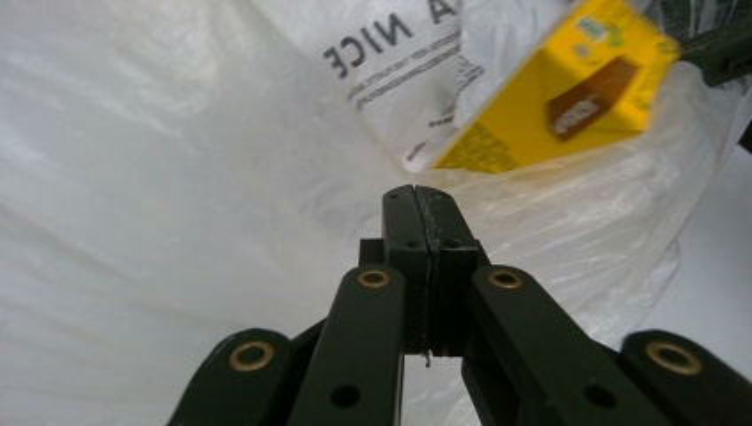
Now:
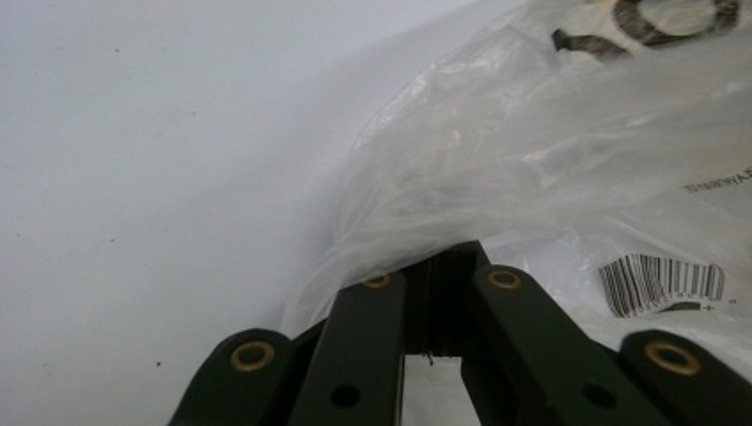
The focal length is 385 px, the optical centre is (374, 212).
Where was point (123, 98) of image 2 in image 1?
out of view
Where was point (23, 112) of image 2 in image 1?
out of view
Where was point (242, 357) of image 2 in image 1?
on the gripper
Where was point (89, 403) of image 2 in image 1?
out of view
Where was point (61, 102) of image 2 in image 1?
out of view
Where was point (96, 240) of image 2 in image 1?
out of view
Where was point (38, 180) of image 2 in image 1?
out of view
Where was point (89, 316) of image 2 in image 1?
out of view
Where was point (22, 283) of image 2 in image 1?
out of view
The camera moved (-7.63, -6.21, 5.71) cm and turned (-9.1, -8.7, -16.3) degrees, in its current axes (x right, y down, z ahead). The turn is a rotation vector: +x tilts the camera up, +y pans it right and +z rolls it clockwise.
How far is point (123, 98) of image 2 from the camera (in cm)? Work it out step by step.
In image 1: out of view, so can't triangulate
Depth ≈ 10.2 cm
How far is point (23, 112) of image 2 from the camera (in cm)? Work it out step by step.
In image 1: out of view, so can't triangulate
Depth ≈ 9.6 cm
